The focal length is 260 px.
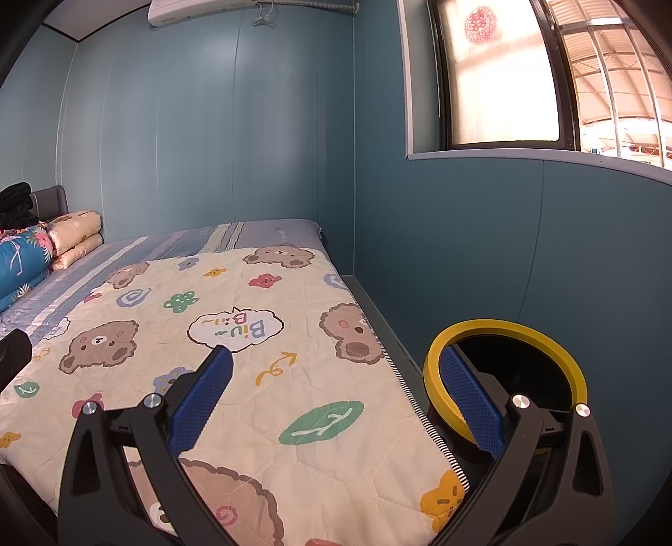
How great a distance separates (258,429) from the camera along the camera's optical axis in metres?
0.26

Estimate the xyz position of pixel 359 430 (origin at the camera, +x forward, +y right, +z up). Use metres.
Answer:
(0.251, 0.025, -0.178)

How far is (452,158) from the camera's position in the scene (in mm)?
704

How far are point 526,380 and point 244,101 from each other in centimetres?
200.8

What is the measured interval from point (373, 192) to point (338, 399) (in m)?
1.32

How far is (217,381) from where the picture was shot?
0.09 metres

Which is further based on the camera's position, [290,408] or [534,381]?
[534,381]

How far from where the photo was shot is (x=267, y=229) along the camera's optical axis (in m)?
1.45

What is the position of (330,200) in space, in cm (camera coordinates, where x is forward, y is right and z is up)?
(180.1, -5.2, 51.8)

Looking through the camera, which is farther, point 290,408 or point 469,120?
point 469,120

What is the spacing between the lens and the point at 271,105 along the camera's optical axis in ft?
4.81

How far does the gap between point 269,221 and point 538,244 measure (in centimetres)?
159.0

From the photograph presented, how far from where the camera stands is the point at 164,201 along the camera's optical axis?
1541 millimetres

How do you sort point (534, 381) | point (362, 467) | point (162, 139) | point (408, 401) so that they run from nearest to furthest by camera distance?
point (362, 467) → point (408, 401) → point (534, 381) → point (162, 139)

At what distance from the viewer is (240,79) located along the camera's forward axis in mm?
1341

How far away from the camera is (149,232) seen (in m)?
1.59

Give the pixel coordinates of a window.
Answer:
(504, 76)

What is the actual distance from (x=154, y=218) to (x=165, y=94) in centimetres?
97.1
